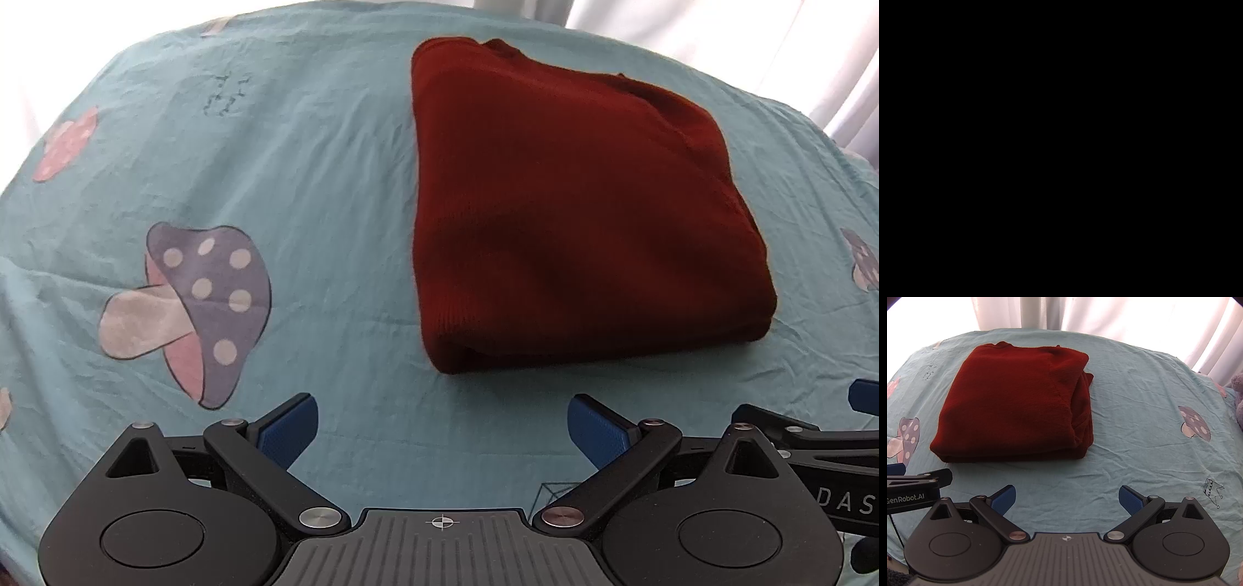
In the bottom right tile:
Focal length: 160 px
As far as I can tell, the dark red sweater at x=1012, y=401 is 0.223 m from the camera.
From the lens, the surface at x=944, y=330 is about 0.451 m away.
The range from the camera to the surface at x=1093, y=414 is 0.283 m.
Relative to the surface at x=1124, y=371, the surface at x=1085, y=330 is further back by 0.162 m.
Between the surface at x=1110, y=373 and the surface at x=1100, y=329, the more distant from the lens is the surface at x=1100, y=329.
